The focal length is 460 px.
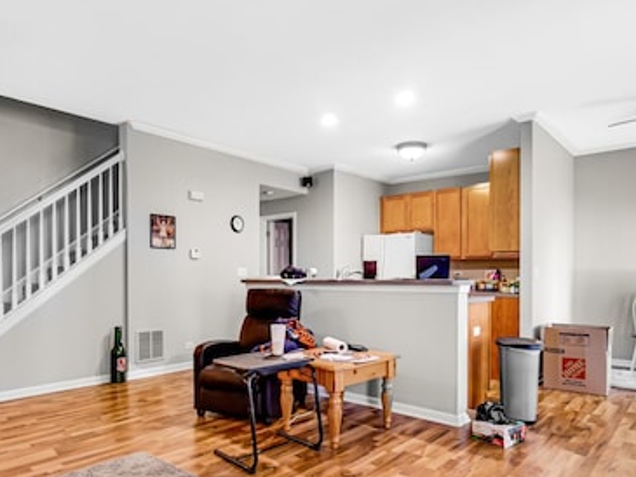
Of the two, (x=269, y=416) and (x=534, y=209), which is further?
(x=534, y=209)

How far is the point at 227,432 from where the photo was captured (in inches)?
127

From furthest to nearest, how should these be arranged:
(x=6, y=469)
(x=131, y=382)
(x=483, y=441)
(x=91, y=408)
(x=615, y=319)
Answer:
(x=615, y=319) → (x=131, y=382) → (x=91, y=408) → (x=483, y=441) → (x=6, y=469)

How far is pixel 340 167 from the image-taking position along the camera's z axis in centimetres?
712

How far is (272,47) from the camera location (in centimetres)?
349

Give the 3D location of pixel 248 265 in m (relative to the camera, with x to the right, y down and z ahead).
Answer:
(-0.94, 0.39, 6.24)

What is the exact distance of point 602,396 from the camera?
4.38 meters

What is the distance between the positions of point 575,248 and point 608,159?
1177 mm

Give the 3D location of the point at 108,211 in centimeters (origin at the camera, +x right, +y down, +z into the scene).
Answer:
(-234, -28, 522)

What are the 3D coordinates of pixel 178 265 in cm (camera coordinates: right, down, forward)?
(-165, 34, 546)

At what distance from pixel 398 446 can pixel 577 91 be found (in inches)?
135

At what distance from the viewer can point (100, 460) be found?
8.85 ft

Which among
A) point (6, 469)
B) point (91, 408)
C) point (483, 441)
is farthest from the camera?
point (91, 408)

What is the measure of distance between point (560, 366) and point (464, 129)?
2.75m

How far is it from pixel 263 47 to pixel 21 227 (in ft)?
11.6

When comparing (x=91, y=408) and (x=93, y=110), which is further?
(x=93, y=110)

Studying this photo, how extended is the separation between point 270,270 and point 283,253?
380mm

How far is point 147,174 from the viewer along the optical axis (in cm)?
524

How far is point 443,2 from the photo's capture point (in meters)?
2.93

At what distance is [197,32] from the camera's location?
3285 mm

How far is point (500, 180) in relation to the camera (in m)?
5.23

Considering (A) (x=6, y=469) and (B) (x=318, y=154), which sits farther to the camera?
(B) (x=318, y=154)

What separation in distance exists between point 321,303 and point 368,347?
0.65 metres
